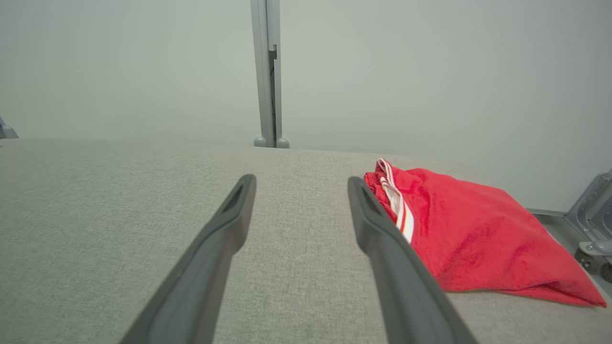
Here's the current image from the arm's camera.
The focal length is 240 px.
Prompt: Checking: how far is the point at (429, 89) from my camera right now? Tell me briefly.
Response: Estimated at 58.6 centimeters.

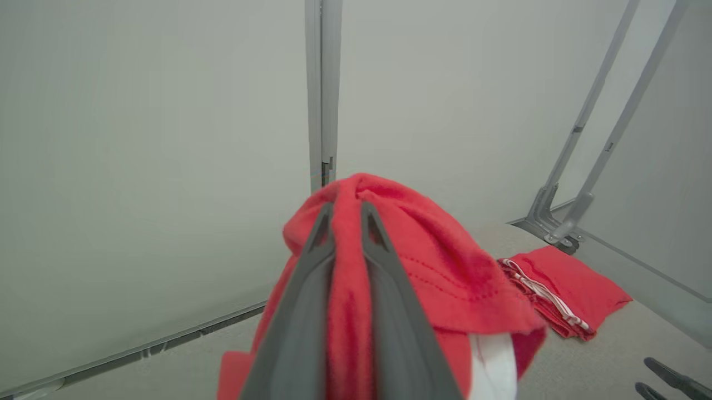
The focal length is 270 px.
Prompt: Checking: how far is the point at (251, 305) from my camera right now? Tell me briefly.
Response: Estimated at 74.1 centimeters.

